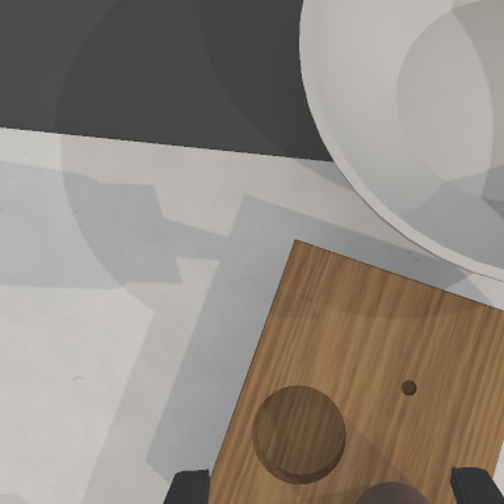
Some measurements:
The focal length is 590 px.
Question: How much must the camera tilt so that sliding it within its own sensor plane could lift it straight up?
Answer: 80 degrees

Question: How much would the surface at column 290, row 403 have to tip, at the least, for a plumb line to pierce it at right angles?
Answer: 0 degrees

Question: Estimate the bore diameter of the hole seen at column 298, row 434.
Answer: 3 cm

